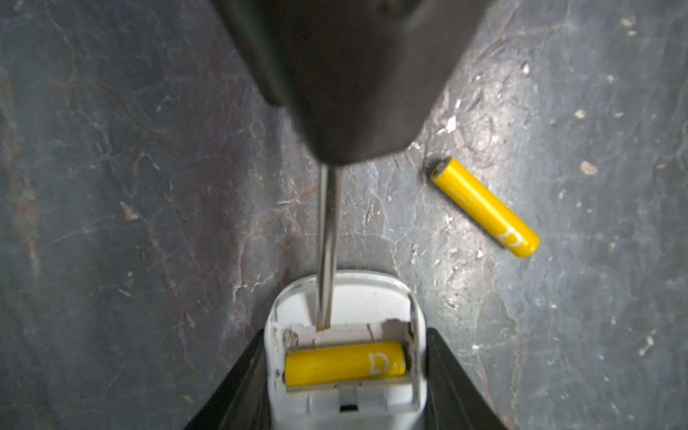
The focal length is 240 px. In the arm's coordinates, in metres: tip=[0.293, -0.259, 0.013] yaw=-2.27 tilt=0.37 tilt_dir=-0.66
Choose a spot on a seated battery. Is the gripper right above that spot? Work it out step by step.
Seated battery: pixel (344, 362)
Going straight down, the gripper lands at: (346, 346)
Offset right in the picture ≈ -0.001 m
Offset up in the picture ≈ 0.002 m
Picture right, in the arm's axes = (cos(yaw), sin(yaw)) = (cos(-2.27), sin(-2.27)) = (-0.644, -0.765)
Picture up, in the arm's axes = (-sin(yaw), cos(yaw)) = (0.765, -0.644)
Move = offset right × picture right + offset up × picture up = -0.001 × (-0.644, -0.765) + 0.002 × (0.765, -0.644) = (0.002, -0.001) m
New position = tip + move = (0.293, -0.259) + (0.002, -0.001) = (0.295, -0.260) m
Distance to move = √(0.002² + (-0.001)²) = 0.002 m
Lined up (within 0.02 m)? 0.002 < 0.02, so yes
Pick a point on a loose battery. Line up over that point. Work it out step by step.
Loose battery: pixel (484, 206)
Going straight down, the gripper lands at: (346, 346)
Offset right in the picture ≈ 0.048 m
Offset up in the picture ≈ 0.052 m
Picture right, in the arm's axes = (cos(yaw), sin(yaw)) = (cos(-2.27), sin(-2.27)) = (-0.644, -0.765)
Picture up, in the arm's axes = (-sin(yaw), cos(yaw)) = (0.765, -0.644)
Move = offset right × picture right + offset up × picture up = 0.048 × (-0.644, -0.765) + 0.052 × (0.765, -0.644) = (0.009, -0.070) m
New position = tip + move = (0.293, -0.259) + (0.009, -0.070) = (0.302, -0.329) m
Distance to move = √(0.009² + (-0.070)²) = 0.071 m
Lined up before moving (within 0.02 m)? 0.071 ≥ 0.02, so no
